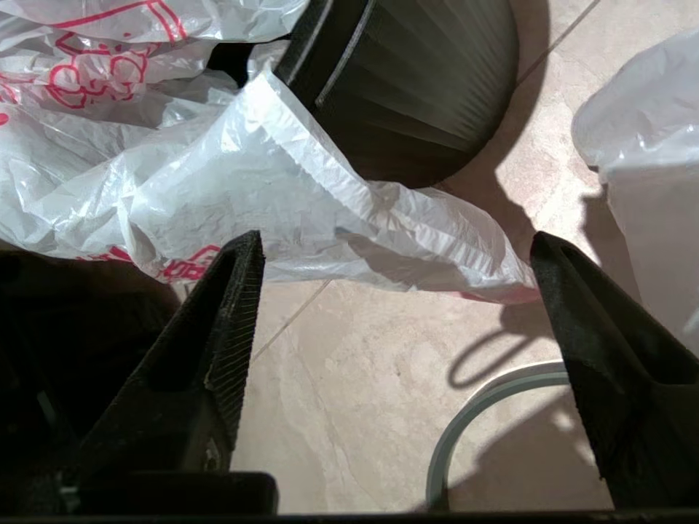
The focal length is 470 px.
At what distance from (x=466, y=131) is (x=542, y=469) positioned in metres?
0.265

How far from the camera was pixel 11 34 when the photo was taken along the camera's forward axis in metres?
0.228

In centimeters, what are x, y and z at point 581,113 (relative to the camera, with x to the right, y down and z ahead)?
(13.9, -8.9, 27.6)

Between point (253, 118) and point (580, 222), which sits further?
point (580, 222)

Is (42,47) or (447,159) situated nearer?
(42,47)

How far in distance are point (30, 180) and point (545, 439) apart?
1.210 feet

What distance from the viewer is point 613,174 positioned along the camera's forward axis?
0.839 ft

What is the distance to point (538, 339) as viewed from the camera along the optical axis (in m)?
0.354

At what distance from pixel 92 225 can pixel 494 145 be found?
285 mm

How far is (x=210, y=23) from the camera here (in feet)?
0.859

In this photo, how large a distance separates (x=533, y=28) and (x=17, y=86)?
320mm

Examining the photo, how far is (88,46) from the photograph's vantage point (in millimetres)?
240

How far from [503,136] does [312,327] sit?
25.0cm

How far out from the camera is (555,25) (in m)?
0.323

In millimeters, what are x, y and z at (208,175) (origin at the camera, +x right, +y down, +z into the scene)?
(-43, -27, 144)

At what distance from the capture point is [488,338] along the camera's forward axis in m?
0.372

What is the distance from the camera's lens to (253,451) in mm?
530

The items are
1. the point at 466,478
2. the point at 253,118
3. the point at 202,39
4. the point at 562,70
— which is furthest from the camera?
the point at 466,478

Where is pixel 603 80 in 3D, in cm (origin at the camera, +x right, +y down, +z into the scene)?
(17.1, -12.3, 31.1)

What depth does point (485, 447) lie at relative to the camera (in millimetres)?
382

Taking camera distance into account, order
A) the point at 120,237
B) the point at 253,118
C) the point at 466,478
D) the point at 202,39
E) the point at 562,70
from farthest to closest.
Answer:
the point at 466,478
the point at 562,70
the point at 202,39
the point at 120,237
the point at 253,118

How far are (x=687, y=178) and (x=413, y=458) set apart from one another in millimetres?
316

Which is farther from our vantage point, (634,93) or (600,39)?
(600,39)
